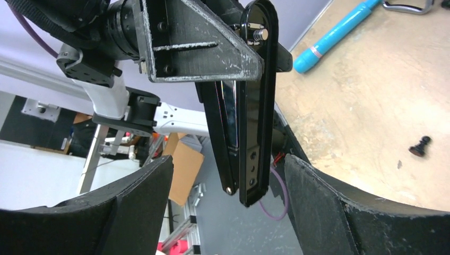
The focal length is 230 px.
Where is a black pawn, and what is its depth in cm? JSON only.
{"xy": [416, 150], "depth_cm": 36.0}
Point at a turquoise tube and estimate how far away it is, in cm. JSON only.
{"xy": [311, 55], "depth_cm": 57.1}
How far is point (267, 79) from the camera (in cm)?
16.7
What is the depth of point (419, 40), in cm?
41.3
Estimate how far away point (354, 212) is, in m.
0.066
